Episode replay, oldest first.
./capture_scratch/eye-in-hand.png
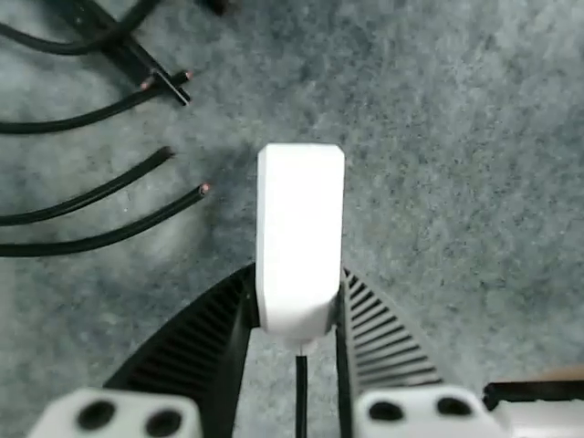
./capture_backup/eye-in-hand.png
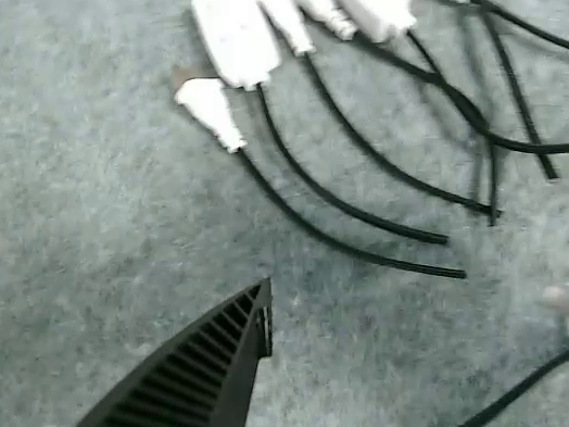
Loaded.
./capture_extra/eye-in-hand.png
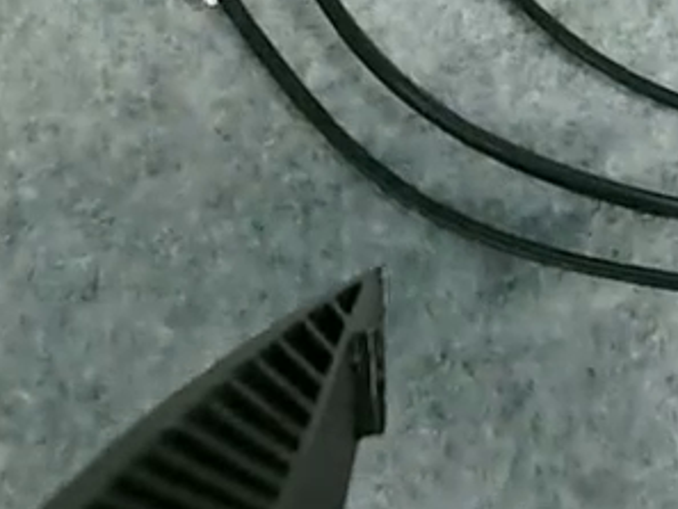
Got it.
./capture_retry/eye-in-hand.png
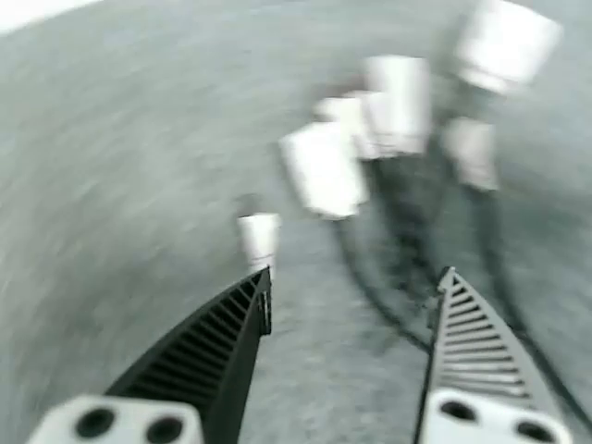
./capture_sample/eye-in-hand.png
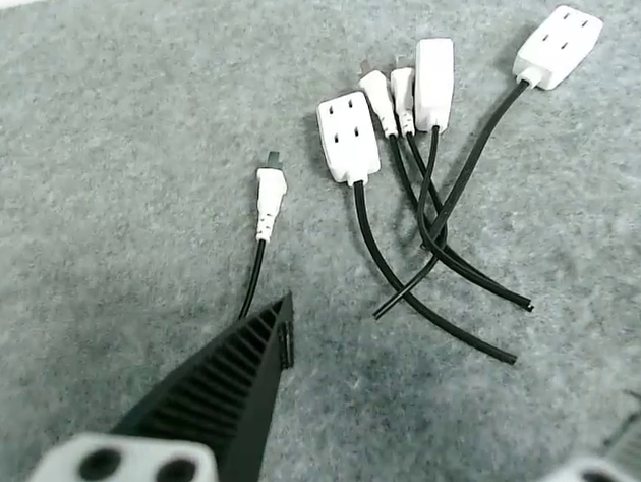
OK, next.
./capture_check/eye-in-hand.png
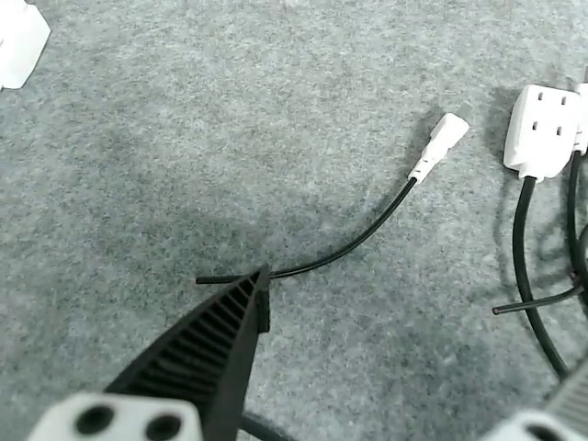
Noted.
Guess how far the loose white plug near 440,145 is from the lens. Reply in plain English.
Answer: About 21.7 cm.
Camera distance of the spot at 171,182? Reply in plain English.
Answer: Looks like 21.8 cm.
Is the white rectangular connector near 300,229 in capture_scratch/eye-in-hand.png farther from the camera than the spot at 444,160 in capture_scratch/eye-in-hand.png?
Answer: no
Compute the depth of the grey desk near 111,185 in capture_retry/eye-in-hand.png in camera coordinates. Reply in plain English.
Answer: Maybe 29.0 cm.
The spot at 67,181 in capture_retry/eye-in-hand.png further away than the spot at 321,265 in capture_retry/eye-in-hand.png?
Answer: yes
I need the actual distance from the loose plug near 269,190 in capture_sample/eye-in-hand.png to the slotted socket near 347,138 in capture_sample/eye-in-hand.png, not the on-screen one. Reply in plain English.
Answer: Around 5.2 cm, point to point.
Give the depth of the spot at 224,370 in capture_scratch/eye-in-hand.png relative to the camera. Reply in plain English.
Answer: 9.1 cm, roughly.
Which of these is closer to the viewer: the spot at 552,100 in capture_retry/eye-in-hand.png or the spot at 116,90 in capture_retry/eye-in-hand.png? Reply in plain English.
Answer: Closer: the spot at 552,100 in capture_retry/eye-in-hand.png
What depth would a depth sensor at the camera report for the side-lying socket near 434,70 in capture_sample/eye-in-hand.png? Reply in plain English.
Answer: Estimated at 25.5 cm.
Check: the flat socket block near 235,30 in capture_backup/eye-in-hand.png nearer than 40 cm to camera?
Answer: yes
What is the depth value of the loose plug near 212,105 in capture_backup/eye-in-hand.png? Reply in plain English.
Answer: Roughly 24.3 cm from the viewpoint.
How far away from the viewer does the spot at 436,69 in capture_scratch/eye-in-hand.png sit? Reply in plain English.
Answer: Depth: 12.8 cm.
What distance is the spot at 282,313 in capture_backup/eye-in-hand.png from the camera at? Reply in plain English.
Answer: Its depth is about 22.8 cm.
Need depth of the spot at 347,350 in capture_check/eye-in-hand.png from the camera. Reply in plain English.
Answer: It's 18.9 cm away.
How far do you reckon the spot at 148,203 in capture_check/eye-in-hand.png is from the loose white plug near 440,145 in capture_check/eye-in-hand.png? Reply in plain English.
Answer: I get 15.4 cm.
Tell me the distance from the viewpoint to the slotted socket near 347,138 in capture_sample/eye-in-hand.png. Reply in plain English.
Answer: Its depth is about 25.5 cm.
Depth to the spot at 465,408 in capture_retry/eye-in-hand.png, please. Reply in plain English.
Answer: Roughly 7.4 cm from the viewpoint.
